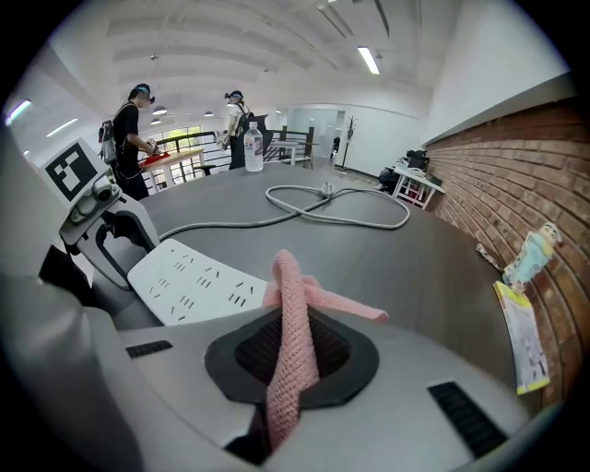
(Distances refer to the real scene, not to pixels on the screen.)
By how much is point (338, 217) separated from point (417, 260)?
7.27 inches

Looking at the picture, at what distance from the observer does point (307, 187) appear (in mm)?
419

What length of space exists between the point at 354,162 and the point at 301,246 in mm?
5359

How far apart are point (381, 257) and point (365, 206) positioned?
20.3cm

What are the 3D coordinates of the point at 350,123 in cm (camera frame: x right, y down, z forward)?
(185.7, -379.7, 379.7)

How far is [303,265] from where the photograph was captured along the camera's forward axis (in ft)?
0.62

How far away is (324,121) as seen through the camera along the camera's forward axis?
13.865ft

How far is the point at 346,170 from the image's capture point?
15.360 feet

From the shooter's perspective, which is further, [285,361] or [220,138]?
[220,138]

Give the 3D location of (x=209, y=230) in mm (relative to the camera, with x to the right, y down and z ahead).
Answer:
(-161, -7, 231)

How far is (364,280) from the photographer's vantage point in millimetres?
174

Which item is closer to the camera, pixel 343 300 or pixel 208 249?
pixel 343 300

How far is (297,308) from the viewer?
8.4cm

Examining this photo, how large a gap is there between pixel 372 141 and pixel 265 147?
14.236 feet

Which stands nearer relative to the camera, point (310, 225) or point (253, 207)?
point (310, 225)

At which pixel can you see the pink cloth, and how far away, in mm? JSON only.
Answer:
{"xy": [293, 305], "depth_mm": 85}

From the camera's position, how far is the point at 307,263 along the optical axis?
0.19m

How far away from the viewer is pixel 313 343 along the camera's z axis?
0.07m
